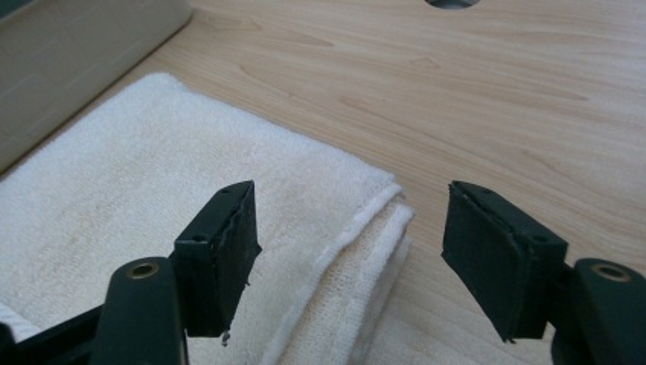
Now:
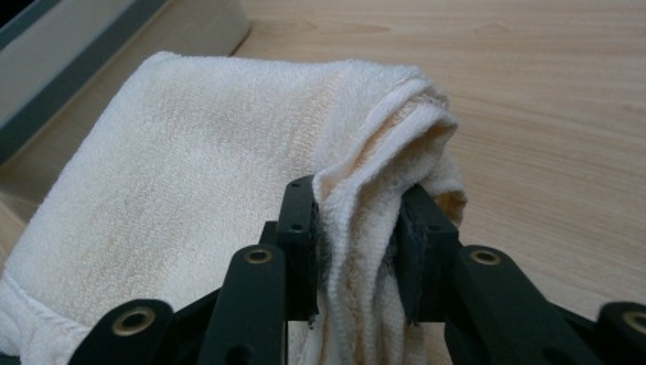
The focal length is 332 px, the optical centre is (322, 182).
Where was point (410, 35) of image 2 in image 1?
[352, 55]
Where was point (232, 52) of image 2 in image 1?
[168, 38]
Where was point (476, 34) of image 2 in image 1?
[411, 64]
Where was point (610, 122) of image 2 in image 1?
[511, 163]
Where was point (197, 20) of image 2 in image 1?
out of view
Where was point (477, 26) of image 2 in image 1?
[413, 58]
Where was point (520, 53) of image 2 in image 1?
[446, 89]
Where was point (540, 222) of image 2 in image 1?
hidden
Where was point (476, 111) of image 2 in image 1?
[403, 137]
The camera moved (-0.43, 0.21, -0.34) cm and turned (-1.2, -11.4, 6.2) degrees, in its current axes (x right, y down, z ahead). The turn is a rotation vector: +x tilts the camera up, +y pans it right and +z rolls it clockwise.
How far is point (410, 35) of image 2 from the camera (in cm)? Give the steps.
Same point in image 1: (352, 55)
Lens distortion: small
Without the rotation = (352, 55) rotated by (1.2, 11.4, -6.2) degrees = (406, 36)
Parallax in x = 406 - 410 = -4 px, too small to triangulate
Depth by eye: about 24.6 cm
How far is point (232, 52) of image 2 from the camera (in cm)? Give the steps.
Same point in image 1: (168, 38)
Lens distortion: small
Without the rotation = (168, 38) rotated by (1.2, 11.4, -6.2) degrees = (228, 53)
Parallax in x = 228 - 232 = -4 px, too small to triangulate
Depth by eye: about 31.6 cm
